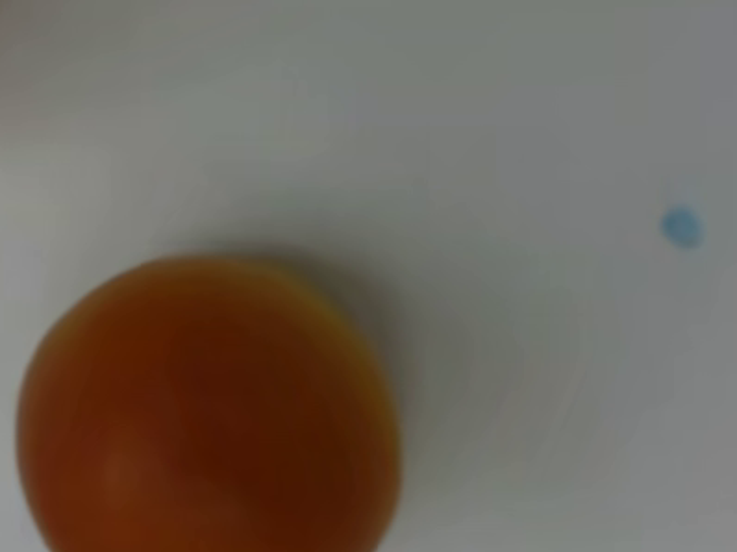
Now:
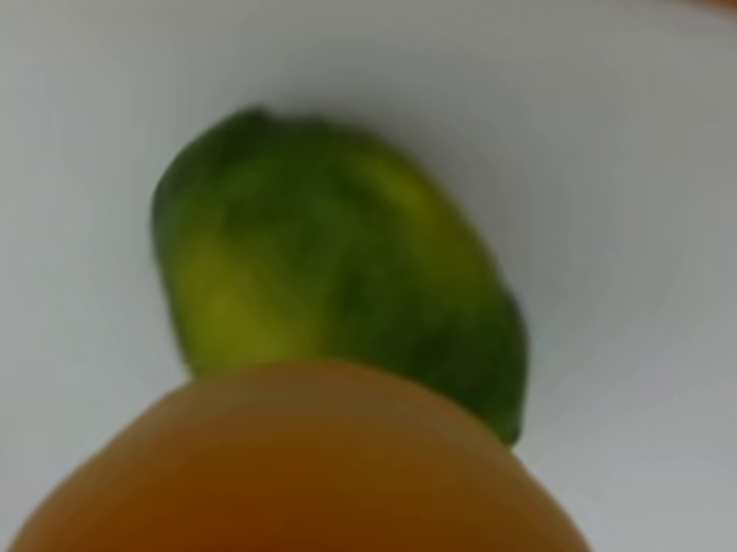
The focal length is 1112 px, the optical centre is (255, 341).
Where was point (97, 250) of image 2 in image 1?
out of view
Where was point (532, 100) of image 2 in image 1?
out of view
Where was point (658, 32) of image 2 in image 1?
out of view
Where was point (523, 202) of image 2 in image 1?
out of view
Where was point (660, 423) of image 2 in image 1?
out of view
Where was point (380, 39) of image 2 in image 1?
out of view
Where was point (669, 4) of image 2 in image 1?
out of view
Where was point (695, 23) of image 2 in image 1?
out of view
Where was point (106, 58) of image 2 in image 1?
out of view
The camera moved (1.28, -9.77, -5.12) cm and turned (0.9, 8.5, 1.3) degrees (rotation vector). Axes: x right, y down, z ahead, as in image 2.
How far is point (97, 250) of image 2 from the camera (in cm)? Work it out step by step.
Match in image 1: out of view, so can't triangulate
Depth by eye ~ 24.3 cm
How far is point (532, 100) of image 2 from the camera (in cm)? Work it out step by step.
Match in image 1: out of view, so can't triangulate
Depth by eye ~ 24.4 cm
